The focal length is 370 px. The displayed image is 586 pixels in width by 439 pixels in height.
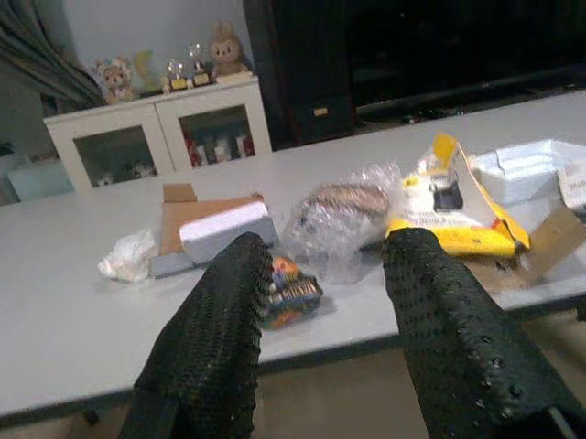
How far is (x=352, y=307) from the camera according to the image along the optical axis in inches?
12.68

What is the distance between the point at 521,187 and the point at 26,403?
1.758ft

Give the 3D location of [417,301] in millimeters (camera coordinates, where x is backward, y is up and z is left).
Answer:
(-78, -17, -26)

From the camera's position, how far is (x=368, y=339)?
28.6 centimetres

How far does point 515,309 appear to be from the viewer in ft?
0.955

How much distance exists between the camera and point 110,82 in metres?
1.396

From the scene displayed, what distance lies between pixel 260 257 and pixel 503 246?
0.293m

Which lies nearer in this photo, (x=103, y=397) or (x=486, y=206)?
(x=103, y=397)

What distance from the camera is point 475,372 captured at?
0.056 m

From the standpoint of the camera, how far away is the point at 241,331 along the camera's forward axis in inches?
2.62

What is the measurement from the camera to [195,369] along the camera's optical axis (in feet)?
0.191

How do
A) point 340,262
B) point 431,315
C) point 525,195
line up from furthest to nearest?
point 525,195, point 340,262, point 431,315

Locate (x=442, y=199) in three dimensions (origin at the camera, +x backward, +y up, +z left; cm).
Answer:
(-42.7, 2.3, -17.2)

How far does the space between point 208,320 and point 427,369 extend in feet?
0.142

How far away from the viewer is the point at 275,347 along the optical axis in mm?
295

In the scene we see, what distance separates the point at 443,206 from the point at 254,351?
0.385m

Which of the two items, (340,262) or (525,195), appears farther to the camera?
(525,195)

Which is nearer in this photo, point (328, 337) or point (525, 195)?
point (328, 337)

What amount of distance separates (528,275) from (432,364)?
11.74 inches

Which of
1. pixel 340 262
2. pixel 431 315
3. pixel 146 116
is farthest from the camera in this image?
pixel 146 116

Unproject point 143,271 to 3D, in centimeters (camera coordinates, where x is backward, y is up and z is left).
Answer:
(-42.9, -5.9, 17.2)

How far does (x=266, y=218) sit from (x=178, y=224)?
0.606 feet

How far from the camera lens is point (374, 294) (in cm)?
33.2
